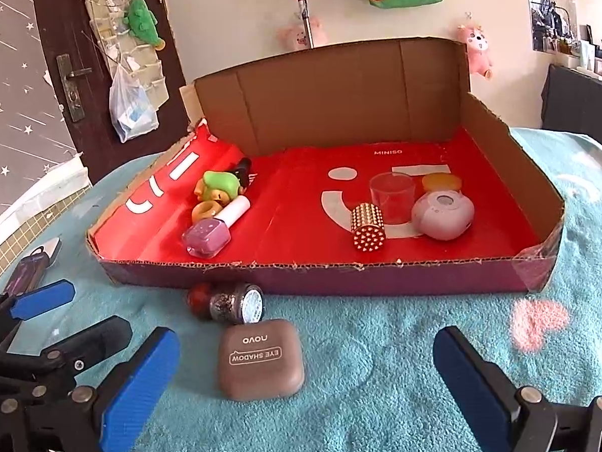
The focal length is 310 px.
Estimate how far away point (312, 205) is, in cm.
29.3
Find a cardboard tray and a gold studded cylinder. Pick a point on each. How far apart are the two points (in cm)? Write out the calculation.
Cardboard tray: at (322, 119), depth ≈ 37.8 cm
Gold studded cylinder: at (367, 217), depth ≈ 22.3 cm
Offset in the image plane ≈ 14.2 cm
Depth offset = 37.8 − 22.3 = 15.5 cm
Total distance = √(offset in the image plane² + depth offset²) = √(14.2² + 15.5²) = 21.0 cm
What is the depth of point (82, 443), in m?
0.045
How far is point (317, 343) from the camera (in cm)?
17.9
